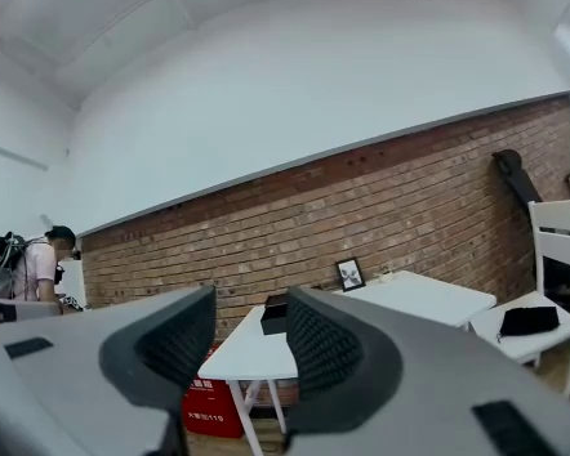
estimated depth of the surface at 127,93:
113.6 cm
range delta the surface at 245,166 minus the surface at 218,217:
-14.9 cm
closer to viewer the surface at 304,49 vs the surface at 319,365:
the surface at 319,365
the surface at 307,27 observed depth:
97.9 cm
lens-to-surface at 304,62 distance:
96.1 cm
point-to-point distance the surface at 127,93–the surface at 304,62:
160.9 cm
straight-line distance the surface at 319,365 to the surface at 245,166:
97.4 cm
